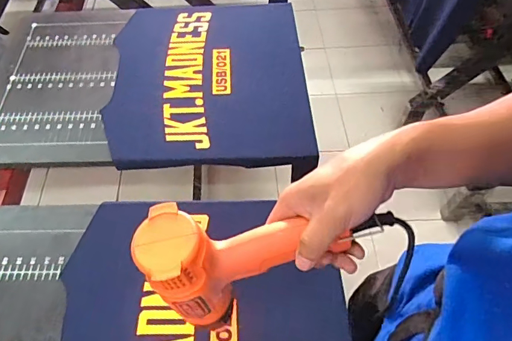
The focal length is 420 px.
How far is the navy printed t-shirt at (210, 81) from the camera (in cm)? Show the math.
Endpoints: (102, 111), (311, 109)
Real size ≈ 39.7 cm
Size in pixels = √((311 − 102)² + (111 − 109)²) = 209 px
Depth = focal length × real size ÷ size in pixels = 420 × 39.7 ÷ 209 = 79.8 cm
